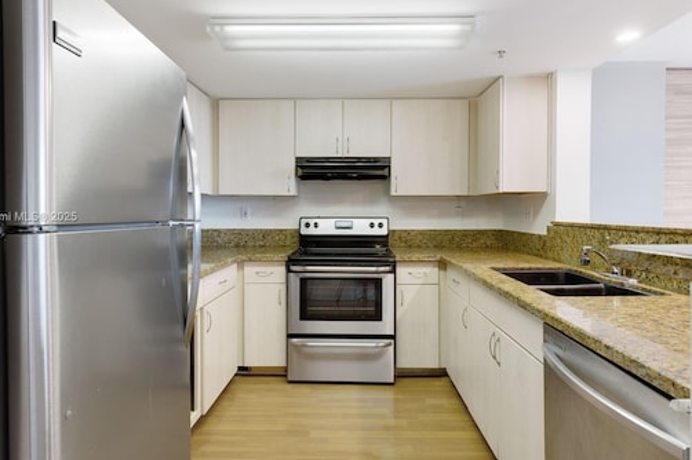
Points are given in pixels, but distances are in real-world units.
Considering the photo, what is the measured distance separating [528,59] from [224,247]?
2772 millimetres

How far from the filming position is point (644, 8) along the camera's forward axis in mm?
1834

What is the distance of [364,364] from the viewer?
299 cm

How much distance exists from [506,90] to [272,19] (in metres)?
1.71

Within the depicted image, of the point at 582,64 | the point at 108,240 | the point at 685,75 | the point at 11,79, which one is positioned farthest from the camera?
the point at 685,75

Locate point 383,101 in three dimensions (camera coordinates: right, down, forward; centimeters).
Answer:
(31, -107, 331)

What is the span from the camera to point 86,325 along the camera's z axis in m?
0.87

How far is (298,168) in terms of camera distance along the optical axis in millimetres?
3337

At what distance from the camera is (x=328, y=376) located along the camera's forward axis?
118 inches

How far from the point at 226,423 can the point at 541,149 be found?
8.84 feet

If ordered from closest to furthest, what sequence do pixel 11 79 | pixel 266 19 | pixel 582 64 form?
pixel 11 79 < pixel 266 19 < pixel 582 64

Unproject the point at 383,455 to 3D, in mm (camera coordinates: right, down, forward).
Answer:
(194, 1157, 2126)

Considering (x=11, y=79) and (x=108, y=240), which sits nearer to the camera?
(x=11, y=79)

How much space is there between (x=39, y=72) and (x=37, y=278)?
383 mm

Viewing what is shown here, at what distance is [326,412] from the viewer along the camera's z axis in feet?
8.44

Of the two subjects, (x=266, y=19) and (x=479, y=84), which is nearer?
(x=266, y=19)

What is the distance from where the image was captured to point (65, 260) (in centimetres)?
80

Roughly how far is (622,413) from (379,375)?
215cm

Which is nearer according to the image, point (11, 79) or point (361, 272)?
point (11, 79)

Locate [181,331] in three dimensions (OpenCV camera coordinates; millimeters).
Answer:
(-547, 335, 1352)

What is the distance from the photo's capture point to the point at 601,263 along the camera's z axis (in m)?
2.15

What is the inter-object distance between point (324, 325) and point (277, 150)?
1.46m

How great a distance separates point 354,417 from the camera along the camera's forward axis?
8.21ft
